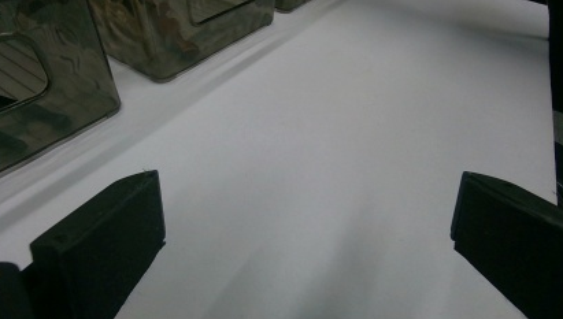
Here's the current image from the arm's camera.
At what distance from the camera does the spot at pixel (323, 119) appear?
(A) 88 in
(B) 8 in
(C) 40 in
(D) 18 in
(B)
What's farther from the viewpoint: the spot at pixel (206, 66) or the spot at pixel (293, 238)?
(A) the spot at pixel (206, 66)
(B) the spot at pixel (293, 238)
(A)
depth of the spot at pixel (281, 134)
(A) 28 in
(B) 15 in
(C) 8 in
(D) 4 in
(C)
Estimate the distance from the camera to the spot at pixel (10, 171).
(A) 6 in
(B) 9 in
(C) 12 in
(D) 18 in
(A)
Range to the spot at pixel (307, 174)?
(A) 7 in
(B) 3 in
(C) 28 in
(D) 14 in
(A)
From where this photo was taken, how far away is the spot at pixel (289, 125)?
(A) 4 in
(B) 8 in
(B)
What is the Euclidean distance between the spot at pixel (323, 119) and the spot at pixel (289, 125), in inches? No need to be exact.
1 in
